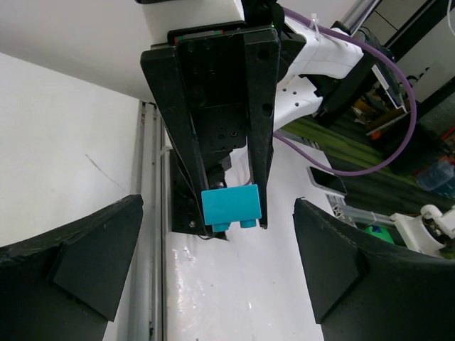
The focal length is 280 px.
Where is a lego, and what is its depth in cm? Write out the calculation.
Position in the image: (229, 207)
Endpoints: (203, 212), (260, 204)
Apparent size = sqrt((260 - 203)^2 + (212 - 204)^2) = 58 px
True size: about 3.2 cm
Distance = focal length * true size / apparent size = 280 * 3.2 / 58 = 15.4 cm
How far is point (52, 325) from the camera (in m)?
0.08
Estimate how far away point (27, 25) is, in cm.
56.0
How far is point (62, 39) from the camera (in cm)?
59.1
